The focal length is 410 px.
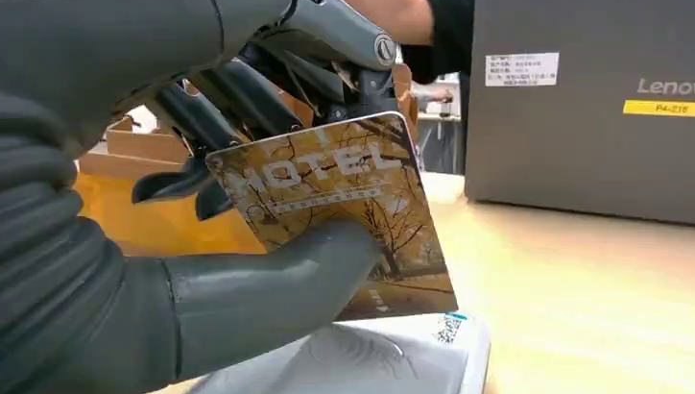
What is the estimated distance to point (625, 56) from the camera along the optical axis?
341 millimetres

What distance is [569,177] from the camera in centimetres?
40.0

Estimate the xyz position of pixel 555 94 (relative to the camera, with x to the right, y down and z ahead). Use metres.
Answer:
(0.195, -0.096, 0.375)

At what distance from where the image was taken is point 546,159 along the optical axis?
1.318ft

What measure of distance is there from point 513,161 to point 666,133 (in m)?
0.135

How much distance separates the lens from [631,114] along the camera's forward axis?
0.356m

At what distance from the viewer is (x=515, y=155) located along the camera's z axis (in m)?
0.413

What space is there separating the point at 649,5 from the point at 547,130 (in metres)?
0.125

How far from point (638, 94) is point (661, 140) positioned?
49 mm

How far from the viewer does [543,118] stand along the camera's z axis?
0.388 meters

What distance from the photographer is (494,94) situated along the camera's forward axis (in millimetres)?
397

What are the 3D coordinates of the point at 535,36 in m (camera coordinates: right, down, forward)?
(0.169, -0.144, 0.363)

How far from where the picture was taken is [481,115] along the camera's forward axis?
1.351ft

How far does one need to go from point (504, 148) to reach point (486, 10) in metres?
0.133

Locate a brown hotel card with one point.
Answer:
(346, 206)
